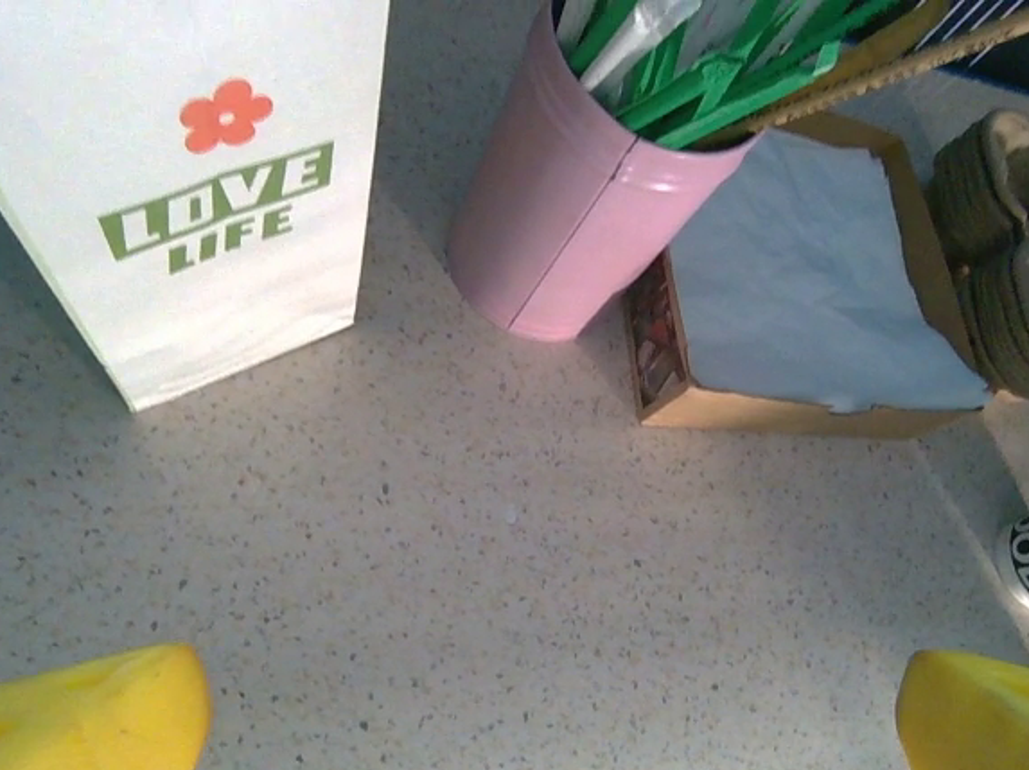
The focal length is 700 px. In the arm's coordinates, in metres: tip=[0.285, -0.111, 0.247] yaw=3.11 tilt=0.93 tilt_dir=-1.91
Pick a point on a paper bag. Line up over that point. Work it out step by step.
Paper bag: at (171, 151)
Where the gripper would land: (343, 710)
Offset right in the picture ≈ -0.079 m
Offset up in the picture ≈ 0.138 m
Picture right, in the arm's axes = (cos(yaw), sin(yaw)) = (cos(3.11), sin(3.11)) = (-1.000, 0.032)
Picture up, in the arm's axes = (-sin(yaw), cos(yaw)) = (-0.032, -1.000)
Move = offset right × picture right + offset up × picture up = -0.079 × (-1.000, 0.032) + 0.138 × (-0.032, -1.000) = (0.075, -0.141) m
Goal = tip + move = (0.285, -0.111) + (0.075, -0.141) = (0.360, -0.252) m
Length of the move = √(0.075² + (-0.141)²) = 0.160 m
Already lined up (within 0.02 m)? 0.160 ≥ 0.02, so no
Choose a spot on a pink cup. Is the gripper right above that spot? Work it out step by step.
Pink cup: at (573, 201)
Where the gripper would land: (343, 710)
Offset right in the picture ≈ 0.059 m
Offset up in the picture ≈ 0.195 m
Picture right, in the arm's axes = (cos(yaw), sin(yaw)) = (cos(3.11), sin(3.11)) = (-1.000, 0.032)
Picture up, in the arm's axes = (-sin(yaw), cos(yaw)) = (-0.032, -1.000)
Move = offset right × picture right + offset up × picture up = 0.059 × (-1.000, 0.032) + 0.195 × (-0.032, -1.000) = (-0.065, -0.193) m
Goal = tip + move = (0.285, -0.111) + (-0.065, -0.193) = (0.220, -0.304) m
Length of the move = √((-0.065)² + (-0.193)²) = 0.204 m
Lined up (within 0.02 m)? 0.204 ≥ 0.02, so no
